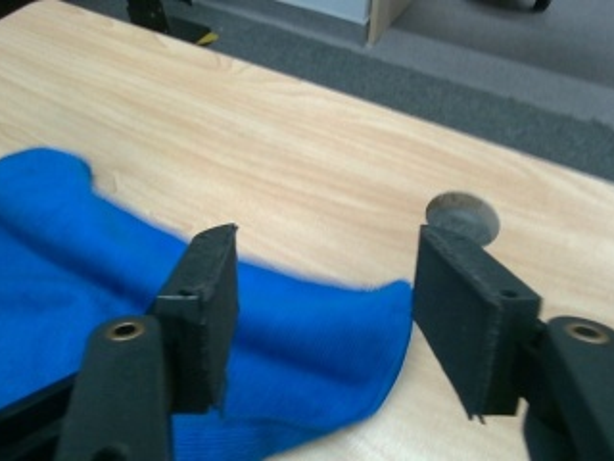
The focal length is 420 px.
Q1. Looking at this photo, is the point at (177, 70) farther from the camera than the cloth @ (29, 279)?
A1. yep

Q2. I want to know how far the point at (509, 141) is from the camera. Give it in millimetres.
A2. Close to 1162 millimetres.

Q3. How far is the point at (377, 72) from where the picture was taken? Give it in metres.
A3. About 1.356 metres.

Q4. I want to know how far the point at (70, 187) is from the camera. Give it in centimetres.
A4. It's 27.3 centimetres away.

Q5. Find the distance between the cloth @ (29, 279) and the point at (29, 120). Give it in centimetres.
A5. They're about 17.7 centimetres apart.

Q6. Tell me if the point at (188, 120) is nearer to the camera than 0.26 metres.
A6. nope

